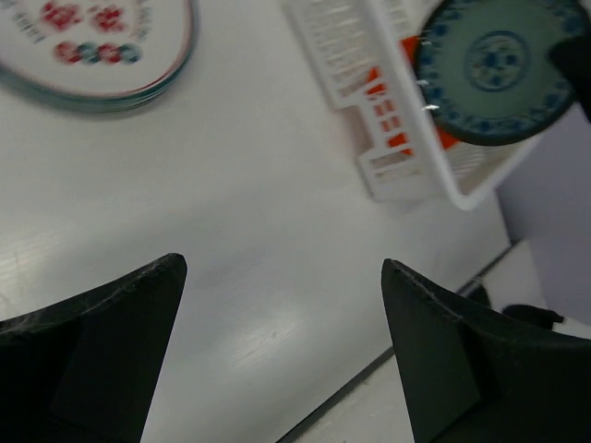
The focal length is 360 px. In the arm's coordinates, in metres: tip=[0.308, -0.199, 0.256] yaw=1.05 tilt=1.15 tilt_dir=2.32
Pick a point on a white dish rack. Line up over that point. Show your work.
White dish rack: pixel (352, 39)
Where the gripper would land: (152, 277)
Error right in the image: about 0.182 m
Error up in the image: about 0.276 m
Image right, in the arm's axes = (cos(yaw), sin(yaw)) = (cos(1.05), sin(1.05)) = (0.498, 0.867)
Image up, in the arm's axes = (-sin(yaw), cos(yaw)) = (-0.867, 0.498)
Move = error right * image right + error up * image up = 0.182 * (0.498, 0.867) + 0.276 * (-0.867, 0.498) = (-0.149, 0.295) m
Target = tip + move = (0.308, -0.199) + (-0.149, 0.295) = (0.159, 0.096) m
Distance to move = sqrt((-0.149)^2 + 0.295^2) = 0.330 m
Lined up before the move (within 0.02 m)? 0.330 >= 0.02, so no
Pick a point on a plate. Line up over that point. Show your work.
Plate: pixel (493, 89)
Where the gripper would land: (152, 277)
Error right in the image: about 0.260 m
Error up in the image: about 0.182 m
Image right, in the arm's axes = (cos(yaw), sin(yaw)) = (cos(1.05), sin(1.05)) = (0.498, 0.867)
Image up, in the arm's axes = (-sin(yaw), cos(yaw)) = (-0.867, 0.498)
Move = error right * image right + error up * image up = 0.260 * (0.498, 0.867) + 0.182 * (-0.867, 0.498) = (-0.028, 0.316) m
Target = tip + move = (0.308, -0.199) + (-0.028, 0.316) = (0.280, 0.117) m
Distance to move = sqrt((-0.028)^2 + 0.316^2) = 0.317 m
Lined up before the move (within 0.02 m)? 0.317 >= 0.02, so no
